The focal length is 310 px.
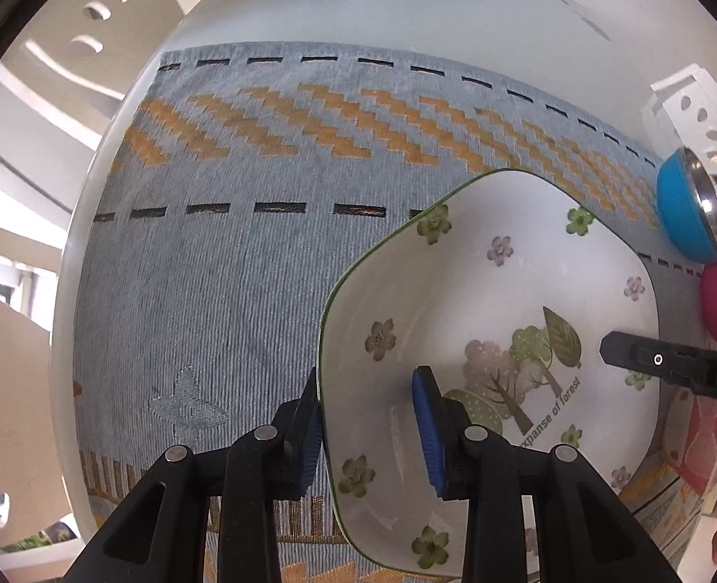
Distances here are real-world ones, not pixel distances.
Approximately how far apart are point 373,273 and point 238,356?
7.2 centimetres

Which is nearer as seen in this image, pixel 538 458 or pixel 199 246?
pixel 538 458

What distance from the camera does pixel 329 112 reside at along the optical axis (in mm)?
158

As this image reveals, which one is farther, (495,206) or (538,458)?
(495,206)

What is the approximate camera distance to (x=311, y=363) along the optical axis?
131mm

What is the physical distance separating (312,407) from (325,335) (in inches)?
0.95

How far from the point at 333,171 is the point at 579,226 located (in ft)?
0.429

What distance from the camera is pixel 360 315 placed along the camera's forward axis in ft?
0.354

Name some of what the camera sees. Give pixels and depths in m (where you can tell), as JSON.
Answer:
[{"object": "blue-grey tablecloth", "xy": [214, 274], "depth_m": 0.134}, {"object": "blue bowl", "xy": [685, 209]}]

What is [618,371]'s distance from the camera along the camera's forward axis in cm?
12.4

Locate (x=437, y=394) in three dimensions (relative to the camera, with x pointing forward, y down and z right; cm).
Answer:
(9.4, 3.4, 2.6)

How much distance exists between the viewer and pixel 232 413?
0.123 meters

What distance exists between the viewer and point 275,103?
0.156 meters

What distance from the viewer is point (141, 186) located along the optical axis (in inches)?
5.47

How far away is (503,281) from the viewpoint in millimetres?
133

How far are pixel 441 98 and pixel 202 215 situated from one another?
0.165 metres

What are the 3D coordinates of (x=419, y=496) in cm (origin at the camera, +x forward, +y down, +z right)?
(10.4, 8.5, 2.5)

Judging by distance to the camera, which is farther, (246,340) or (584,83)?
(584,83)
